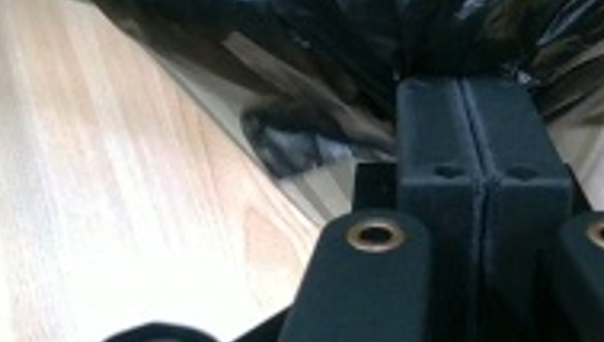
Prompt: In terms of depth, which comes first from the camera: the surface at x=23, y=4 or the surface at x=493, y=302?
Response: the surface at x=493, y=302

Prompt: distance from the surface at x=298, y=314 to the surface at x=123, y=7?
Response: about 7.0 cm

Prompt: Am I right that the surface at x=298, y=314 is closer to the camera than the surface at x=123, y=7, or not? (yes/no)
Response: yes

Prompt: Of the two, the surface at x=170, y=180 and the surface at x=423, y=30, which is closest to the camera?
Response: the surface at x=423, y=30

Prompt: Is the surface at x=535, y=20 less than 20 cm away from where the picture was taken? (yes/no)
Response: yes

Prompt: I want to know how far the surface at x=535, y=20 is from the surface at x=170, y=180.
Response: about 23.1 cm

